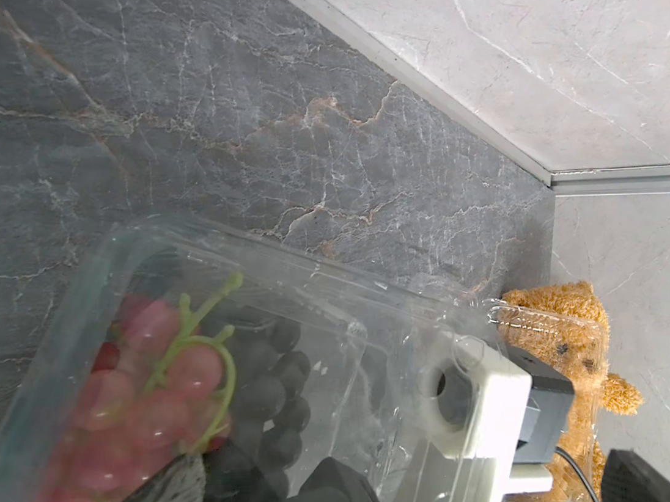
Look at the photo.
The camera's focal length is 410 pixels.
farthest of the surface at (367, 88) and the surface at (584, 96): The surface at (584, 96)
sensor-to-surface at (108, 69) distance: 194 millimeters
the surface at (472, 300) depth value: 422 millimeters
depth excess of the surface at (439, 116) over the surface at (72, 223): 176 millimeters
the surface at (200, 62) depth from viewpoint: 219 millimeters
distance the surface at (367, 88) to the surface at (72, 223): 199 millimeters
